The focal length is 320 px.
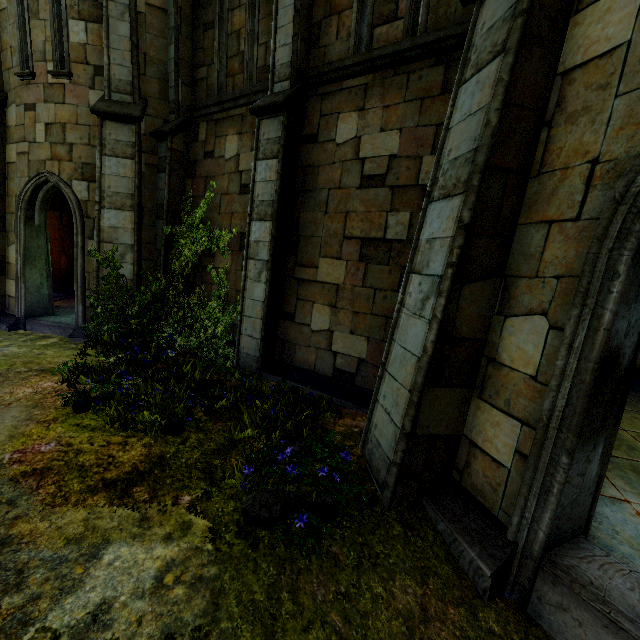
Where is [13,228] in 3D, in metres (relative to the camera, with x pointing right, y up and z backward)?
(-8.14, 2.43, -8.50)

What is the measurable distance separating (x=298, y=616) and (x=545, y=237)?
3605 millimetres

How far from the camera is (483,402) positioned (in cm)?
326

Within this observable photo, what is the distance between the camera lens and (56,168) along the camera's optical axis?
7.86m

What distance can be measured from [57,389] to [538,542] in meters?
6.59

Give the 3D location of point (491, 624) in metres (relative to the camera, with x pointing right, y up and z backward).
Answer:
(1.38, -2.44, -2.57)

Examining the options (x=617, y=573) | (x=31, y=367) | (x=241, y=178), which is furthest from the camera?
(x=241, y=178)

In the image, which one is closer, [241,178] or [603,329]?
[603,329]

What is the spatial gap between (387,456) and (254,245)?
4620 millimetres

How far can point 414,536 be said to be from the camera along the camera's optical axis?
10.3ft

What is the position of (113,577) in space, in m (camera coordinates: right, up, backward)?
(-1.53, -1.91, -2.38)

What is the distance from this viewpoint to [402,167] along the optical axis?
5.23 m

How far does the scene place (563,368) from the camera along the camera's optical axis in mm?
2492

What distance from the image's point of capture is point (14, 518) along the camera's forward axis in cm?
279

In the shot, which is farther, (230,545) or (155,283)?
(155,283)

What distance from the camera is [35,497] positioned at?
9.95 feet

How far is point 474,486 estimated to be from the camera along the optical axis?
3271 mm

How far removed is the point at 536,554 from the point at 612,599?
0.48 m

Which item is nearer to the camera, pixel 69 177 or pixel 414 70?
pixel 414 70

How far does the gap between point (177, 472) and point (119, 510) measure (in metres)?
0.63

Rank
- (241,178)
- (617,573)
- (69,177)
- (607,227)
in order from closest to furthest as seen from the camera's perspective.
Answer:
(607,227) < (617,573) < (241,178) < (69,177)

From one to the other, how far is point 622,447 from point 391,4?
8.02 m

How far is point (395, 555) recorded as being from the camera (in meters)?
2.91
